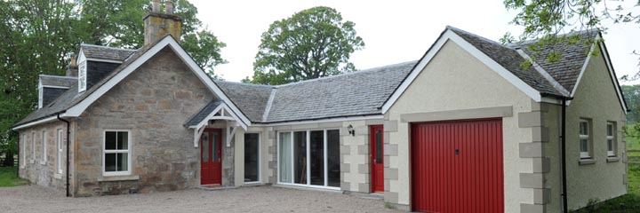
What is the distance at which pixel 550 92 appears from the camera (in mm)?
9469

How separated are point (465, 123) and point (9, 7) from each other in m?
25.2

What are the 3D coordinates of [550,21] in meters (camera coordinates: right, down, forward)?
(4.31, -1.59, 9.08)

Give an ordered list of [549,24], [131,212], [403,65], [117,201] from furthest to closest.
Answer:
[403,65] > [117,201] > [131,212] > [549,24]

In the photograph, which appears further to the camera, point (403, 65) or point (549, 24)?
point (403, 65)

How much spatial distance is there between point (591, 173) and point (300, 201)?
741cm

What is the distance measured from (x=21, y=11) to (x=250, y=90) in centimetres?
1393

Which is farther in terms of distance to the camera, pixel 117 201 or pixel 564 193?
pixel 117 201

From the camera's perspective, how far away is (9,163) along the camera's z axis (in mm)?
28703

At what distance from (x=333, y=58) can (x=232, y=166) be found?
78.1 feet

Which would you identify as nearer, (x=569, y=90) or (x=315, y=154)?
(x=569, y=90)

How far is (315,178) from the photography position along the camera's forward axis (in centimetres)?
1700

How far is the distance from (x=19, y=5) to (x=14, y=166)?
31.7 ft

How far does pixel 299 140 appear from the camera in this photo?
17734 mm

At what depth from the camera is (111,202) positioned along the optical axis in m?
13.4

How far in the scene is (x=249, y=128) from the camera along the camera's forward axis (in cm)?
1861

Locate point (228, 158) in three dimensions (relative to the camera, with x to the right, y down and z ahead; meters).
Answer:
(-3.40, 1.92, 17.95)

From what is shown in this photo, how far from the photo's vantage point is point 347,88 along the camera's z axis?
17.5 metres

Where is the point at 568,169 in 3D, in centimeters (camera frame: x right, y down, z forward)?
(524, 132, 1024)

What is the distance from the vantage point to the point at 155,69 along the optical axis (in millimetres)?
16359

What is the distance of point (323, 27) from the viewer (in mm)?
40344

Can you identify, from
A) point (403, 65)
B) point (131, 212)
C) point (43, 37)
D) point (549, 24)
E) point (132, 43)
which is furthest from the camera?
point (132, 43)

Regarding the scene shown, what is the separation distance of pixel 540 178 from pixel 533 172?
17 centimetres
